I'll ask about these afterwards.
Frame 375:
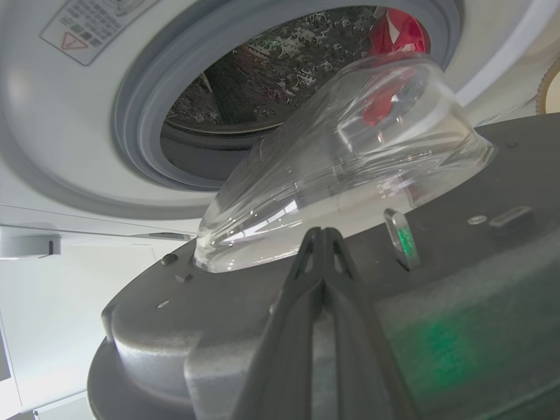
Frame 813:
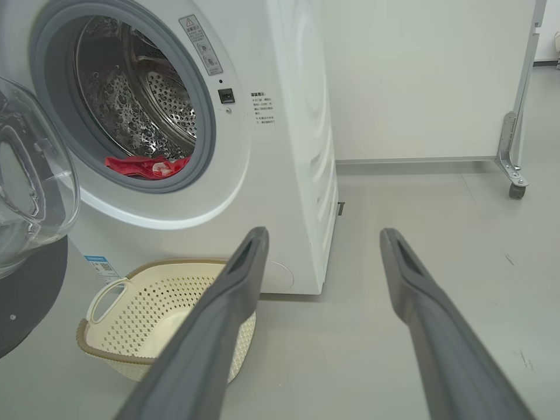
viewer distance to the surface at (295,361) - 51.6 centimetres
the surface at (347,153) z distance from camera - 102.2 centimetres
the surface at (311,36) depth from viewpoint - 57.5 centimetres
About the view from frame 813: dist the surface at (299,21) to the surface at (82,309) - 83.9 centimetres
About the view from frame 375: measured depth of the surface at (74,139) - 21.4 centimetres
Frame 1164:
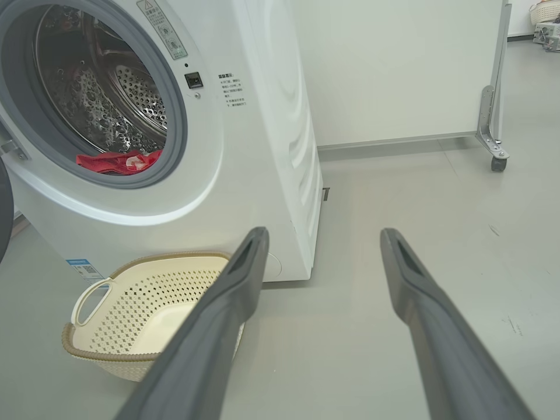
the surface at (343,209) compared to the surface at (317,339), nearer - The surface at (317,339)
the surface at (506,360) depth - 38.8 centimetres
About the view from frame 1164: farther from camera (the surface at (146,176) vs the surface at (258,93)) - The surface at (146,176)
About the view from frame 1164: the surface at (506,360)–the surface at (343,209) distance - 54.3 centimetres
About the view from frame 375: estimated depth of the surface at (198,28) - 15.5 centimetres
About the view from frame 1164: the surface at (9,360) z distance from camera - 66.4 centimetres
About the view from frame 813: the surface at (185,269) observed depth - 63.6 centimetres
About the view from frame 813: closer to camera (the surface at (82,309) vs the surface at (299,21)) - The surface at (299,21)
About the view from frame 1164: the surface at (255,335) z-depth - 56.2 centimetres
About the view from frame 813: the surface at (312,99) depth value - 58.4 centimetres
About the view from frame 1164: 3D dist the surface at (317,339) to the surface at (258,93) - 43.3 centimetres
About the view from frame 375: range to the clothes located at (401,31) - 24.1 centimetres
